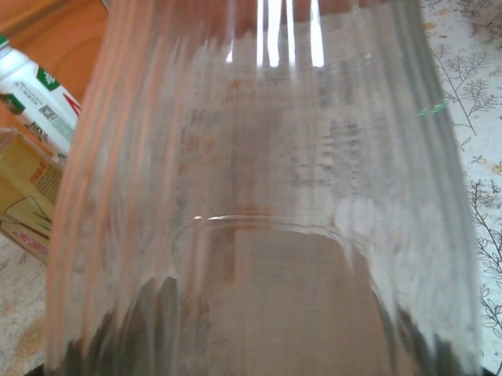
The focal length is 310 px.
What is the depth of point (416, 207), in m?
0.218
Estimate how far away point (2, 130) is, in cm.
24.3
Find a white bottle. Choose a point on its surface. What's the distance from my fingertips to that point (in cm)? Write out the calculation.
Where the fingertips would meet: pixel (256, 292), depth ≈ 9.6 cm
White bottle: pixel (32, 94), depth ≈ 32.7 cm
Forward = object depth − fingertip depth = 32.7 − 9.6 = 23.1 cm
Right of the fingertips ≈ -23.8 cm
Down from the fingertips ≈ -13.4 cm
Straight-line distance = √(forward² + right² + down²) = √(23.1² + (-23.8)² + (-13.4)²) = 35.8 cm
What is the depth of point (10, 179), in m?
0.225
